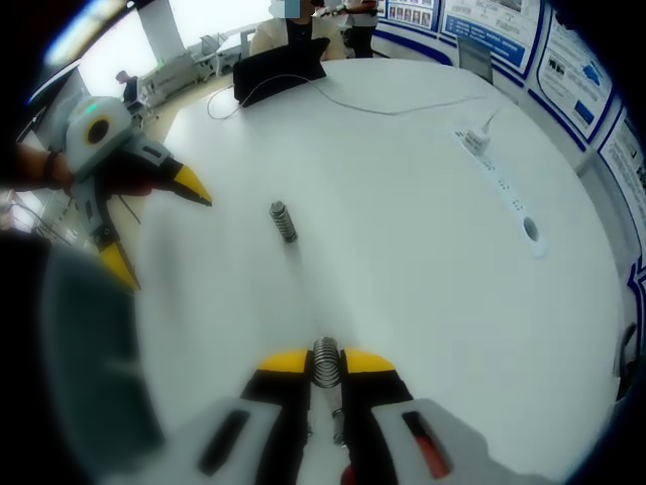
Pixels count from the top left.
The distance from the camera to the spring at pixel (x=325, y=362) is 10.1 centimetres.
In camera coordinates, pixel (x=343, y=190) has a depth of 24.8 centimetres.
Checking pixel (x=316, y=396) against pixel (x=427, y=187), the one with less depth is pixel (x=316, y=396).
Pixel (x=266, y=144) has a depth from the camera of 29.5 centimetres.
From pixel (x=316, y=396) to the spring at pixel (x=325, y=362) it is 9.7 centimetres.
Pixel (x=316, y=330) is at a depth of 18.7 centimetres.
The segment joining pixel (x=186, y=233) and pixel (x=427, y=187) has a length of 32.4 centimetres.
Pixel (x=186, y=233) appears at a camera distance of 23.9 centimetres.
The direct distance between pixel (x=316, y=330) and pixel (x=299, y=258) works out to 7.5 centimetres.
